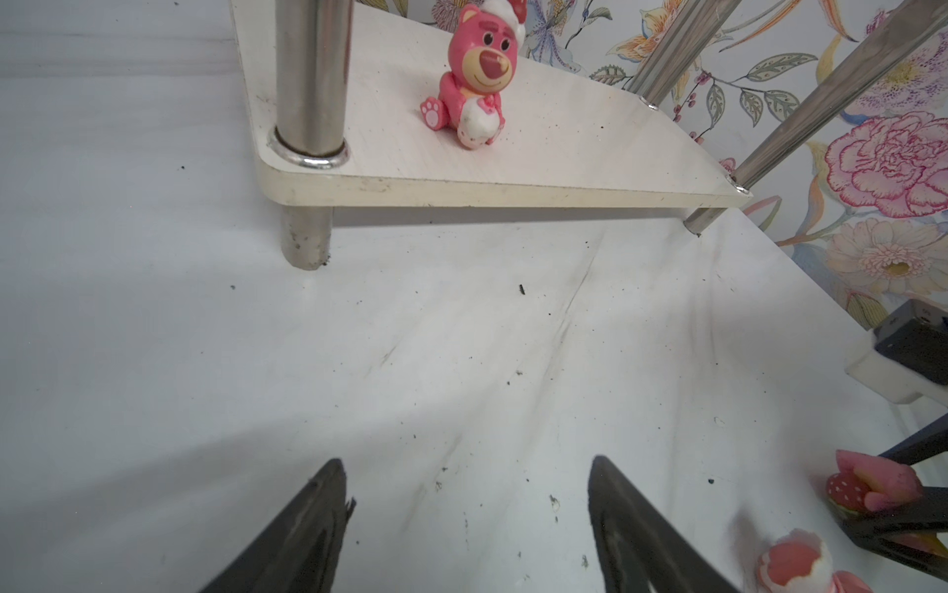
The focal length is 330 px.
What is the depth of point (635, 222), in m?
0.380
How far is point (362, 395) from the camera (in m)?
0.155
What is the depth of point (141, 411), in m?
0.122
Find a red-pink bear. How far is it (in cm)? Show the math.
Position in the image: (489, 35)
Endpoints: (448, 53), (510, 79)
Span in the image = √((510 − 448)² + (79 − 53)²) = 67 px
Actual span ≈ 3.4 cm
Distance from the camera = focal length × actual span ÷ span in the image = 330 × 3.4 ÷ 67 = 16.7 cm
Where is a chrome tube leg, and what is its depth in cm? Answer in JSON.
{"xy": [307, 221], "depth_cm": 15.9}
